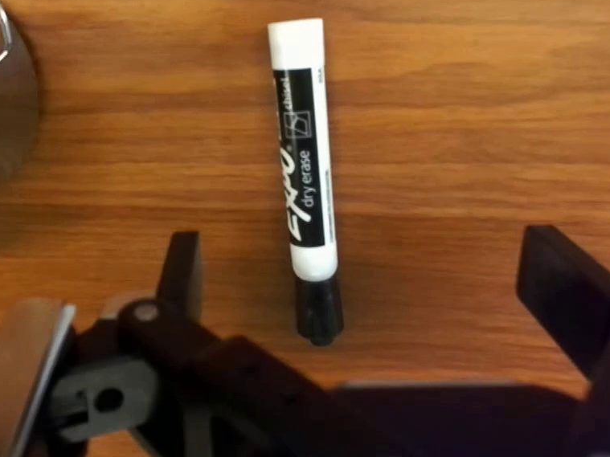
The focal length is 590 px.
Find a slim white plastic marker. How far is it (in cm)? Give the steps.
Pixel: (308, 169)
Edges: (295, 20), (317, 344)
Apparent span = sqrt((317 - 295)^2 + (344 - 20)^2) = 325 px
Actual span ≈ 13.0 cm
Distance from the camera = focal length * actual span / apparent span = 590 * 13.0 / 325 = 23.6 cm
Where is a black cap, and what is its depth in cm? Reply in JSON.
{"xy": [319, 309], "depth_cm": 24.0}
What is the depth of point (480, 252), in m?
0.24
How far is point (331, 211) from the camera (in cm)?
23.1
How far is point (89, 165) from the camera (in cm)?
24.1
